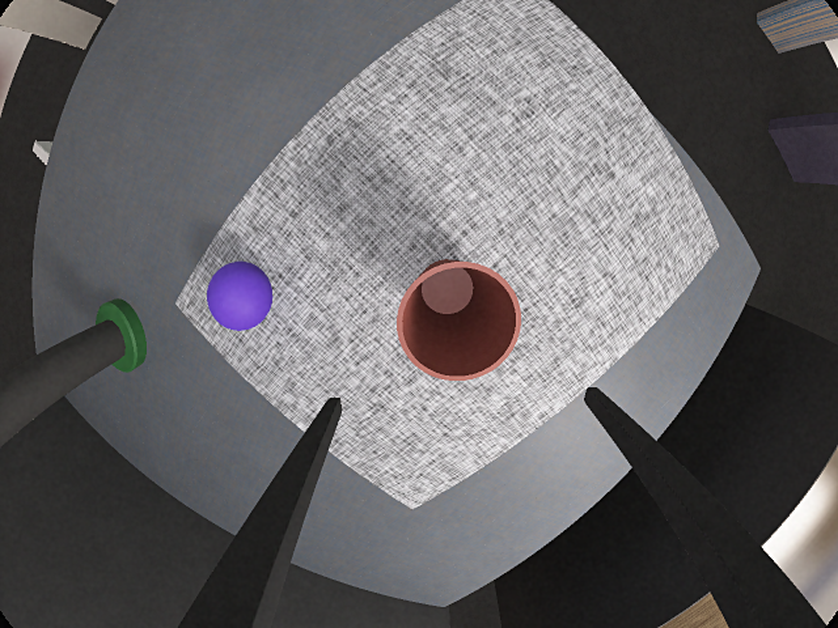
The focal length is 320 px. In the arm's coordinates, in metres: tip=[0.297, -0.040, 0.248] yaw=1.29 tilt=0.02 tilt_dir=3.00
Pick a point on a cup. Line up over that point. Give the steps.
Cup: at (458, 321)
Going straight down, the gripper lands at: (442, 295)
Gap right in the picture ~ 0.012 m
Gap up in the picture ~ -0.016 m
Picture right, in the arm's axes = (cos(yaw), sin(yaw)) = (cos(1.29), sin(1.29)) = (0.277, 0.961)
Picture up, in the arm's axes = (-sin(yaw), cos(yaw)) = (-0.961, 0.277)
Move = gap right * picture right + gap up * picture up = 0.012 * (0.277, 0.961) + (-0.016) * (-0.961, 0.277) = (0.019, 0.007) m
New position = tip + move = (0.297, -0.040) + (0.019, 0.007) = (0.316, -0.033) m
Distance to move = sqrt(0.019**2 + 0.007**2) = 0.02025 m
Lined up before the move (within 0.02 m)? 0.02025 >= 0.02, so no
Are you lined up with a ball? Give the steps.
Ball: at (240, 296)
Going straight down, the gripper lands at: (442, 295)
Gap right in the picture ~ -0.149 m
Gap up in the picture ~ 0.014 m
Picture right, in the arm's axes = (cos(yaw), sin(yaw)) = (cos(1.29), sin(1.29)) = (0.277, 0.961)
Picture up, in the arm's axes = (-sin(yaw), cos(yaw)) = (-0.961, 0.277)
Move = gap right * picture right + gap up * picture up = -0.149 * (0.277, 0.961) + 0.014 * (-0.961, 0.277) = (-0.055, -0.139) m
New position = tip + move = (0.297, -0.040) + (-0.055, -0.139) = (0.242, -0.179) m
Distance to move = sqrt((-0.055)**2 + (-0.139)**2) = 0.149 m
Lined up (within 0.02 m)? 0.149 >= 0.02, so no
